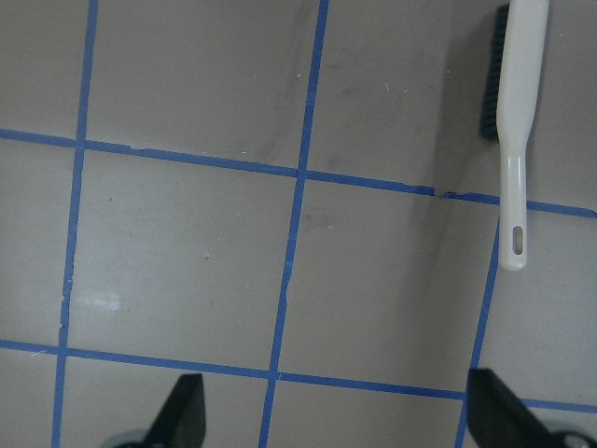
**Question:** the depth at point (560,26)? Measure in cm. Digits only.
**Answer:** 47.6

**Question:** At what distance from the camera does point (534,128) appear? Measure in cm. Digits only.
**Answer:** 48.9

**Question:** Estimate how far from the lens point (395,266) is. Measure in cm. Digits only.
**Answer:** 50.1

